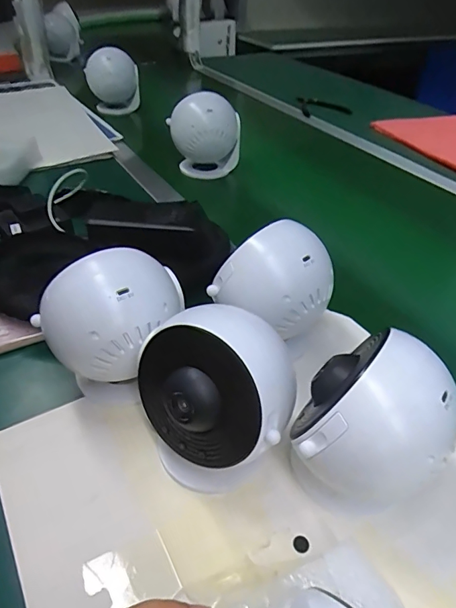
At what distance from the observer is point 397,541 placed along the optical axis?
0.299 m

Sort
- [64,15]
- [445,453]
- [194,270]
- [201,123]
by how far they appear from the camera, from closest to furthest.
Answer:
[445,453] < [194,270] < [201,123] < [64,15]

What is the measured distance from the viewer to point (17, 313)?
43.9 centimetres

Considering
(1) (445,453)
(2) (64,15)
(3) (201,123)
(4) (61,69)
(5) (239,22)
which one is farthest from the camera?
(5) (239,22)

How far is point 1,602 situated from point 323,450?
21.6cm

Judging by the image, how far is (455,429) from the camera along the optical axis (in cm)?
25.9

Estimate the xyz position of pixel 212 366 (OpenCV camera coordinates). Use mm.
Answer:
(-9, 39, 279)

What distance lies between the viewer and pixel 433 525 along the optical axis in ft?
1.015

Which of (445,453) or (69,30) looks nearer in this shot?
(445,453)

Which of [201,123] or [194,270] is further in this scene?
[201,123]

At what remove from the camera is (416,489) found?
0.261 meters

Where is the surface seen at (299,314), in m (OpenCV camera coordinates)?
(0.059, 0.009, 0.368)

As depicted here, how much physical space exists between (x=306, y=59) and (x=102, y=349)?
6.164ft

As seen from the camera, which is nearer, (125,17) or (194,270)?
(194,270)

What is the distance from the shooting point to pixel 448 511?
0.316m

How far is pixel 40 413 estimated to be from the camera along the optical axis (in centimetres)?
37.5

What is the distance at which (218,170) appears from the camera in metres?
0.766

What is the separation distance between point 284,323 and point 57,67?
1.366 m

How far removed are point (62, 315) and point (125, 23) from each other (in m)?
2.183

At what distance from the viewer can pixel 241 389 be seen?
0.905ft

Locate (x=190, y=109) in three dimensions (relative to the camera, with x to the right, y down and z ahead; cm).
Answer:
(-5.8, -29.7, 68.4)

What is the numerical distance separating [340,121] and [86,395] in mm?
908
